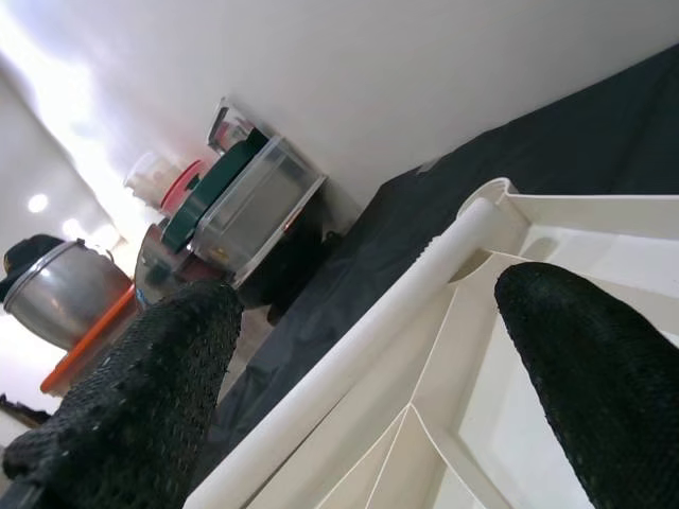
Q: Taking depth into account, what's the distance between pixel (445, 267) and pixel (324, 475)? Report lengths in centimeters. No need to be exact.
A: Roughly 19 centimetres.
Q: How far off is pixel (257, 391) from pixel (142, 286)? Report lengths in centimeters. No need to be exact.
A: Roughly 70 centimetres.
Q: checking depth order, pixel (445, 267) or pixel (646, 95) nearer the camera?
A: Pixel (445, 267).
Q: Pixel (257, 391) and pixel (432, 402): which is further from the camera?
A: Pixel (257, 391).
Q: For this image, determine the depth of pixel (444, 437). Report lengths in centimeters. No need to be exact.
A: Roughly 24 centimetres.
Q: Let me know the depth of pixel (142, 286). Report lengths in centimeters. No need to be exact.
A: Roughly 116 centimetres.
